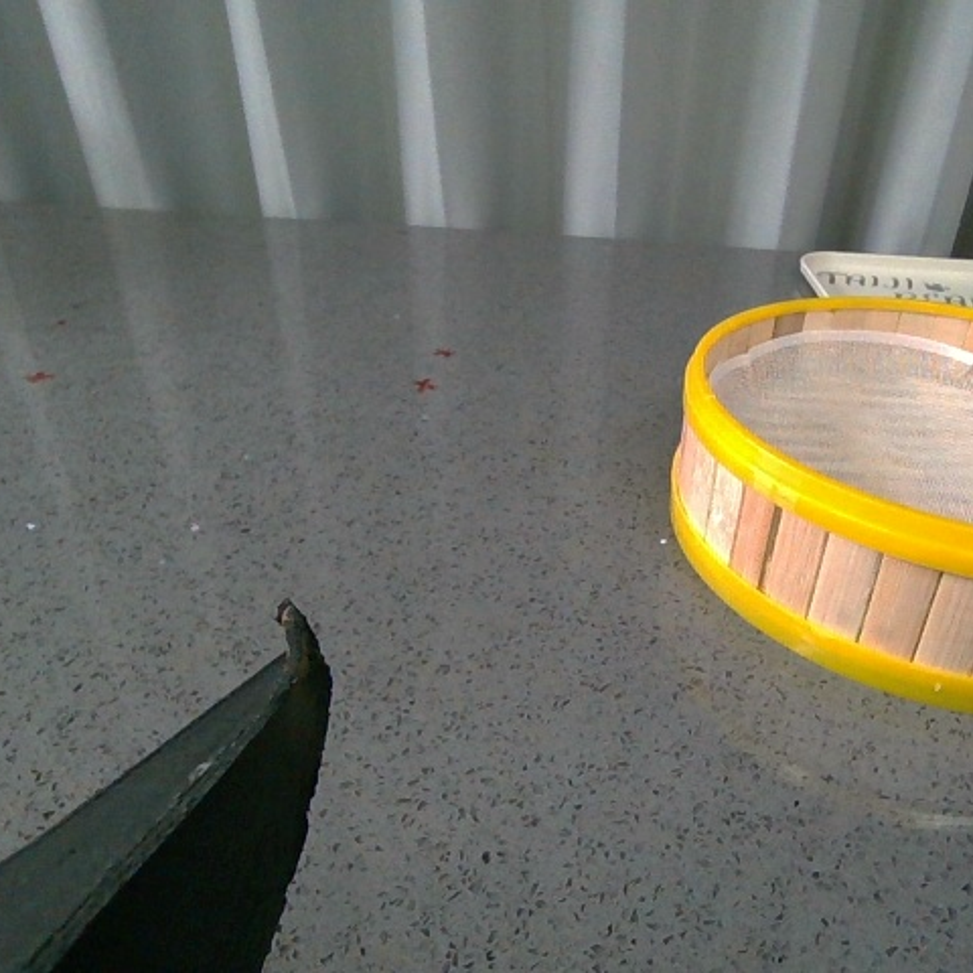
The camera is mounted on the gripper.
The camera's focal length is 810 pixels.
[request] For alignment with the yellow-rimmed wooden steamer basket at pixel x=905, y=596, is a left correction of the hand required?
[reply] No.
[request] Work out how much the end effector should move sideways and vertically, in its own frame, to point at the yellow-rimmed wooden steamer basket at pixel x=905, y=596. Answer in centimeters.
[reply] Move 9.0 centimeters to the right and 8.2 centimeters down.
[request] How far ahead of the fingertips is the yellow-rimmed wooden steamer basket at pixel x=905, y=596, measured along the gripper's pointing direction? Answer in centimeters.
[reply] Still 12.4 centimeters.
